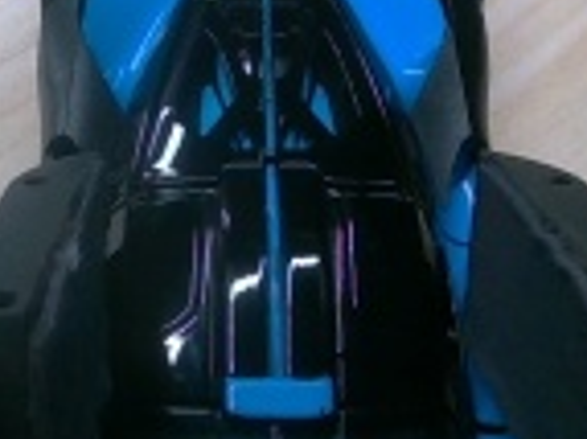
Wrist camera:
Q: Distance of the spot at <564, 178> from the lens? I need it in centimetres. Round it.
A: 9
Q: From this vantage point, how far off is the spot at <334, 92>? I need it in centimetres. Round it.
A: 11
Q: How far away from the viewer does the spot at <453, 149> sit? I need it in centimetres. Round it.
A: 10
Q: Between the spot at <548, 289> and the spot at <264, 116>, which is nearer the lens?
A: spot at <548, 289>
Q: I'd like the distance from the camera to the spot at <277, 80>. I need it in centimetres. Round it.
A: 11
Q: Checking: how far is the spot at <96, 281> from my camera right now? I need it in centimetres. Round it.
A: 9
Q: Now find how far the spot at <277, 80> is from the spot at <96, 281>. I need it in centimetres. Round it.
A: 3
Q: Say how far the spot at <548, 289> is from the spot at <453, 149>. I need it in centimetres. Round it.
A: 3
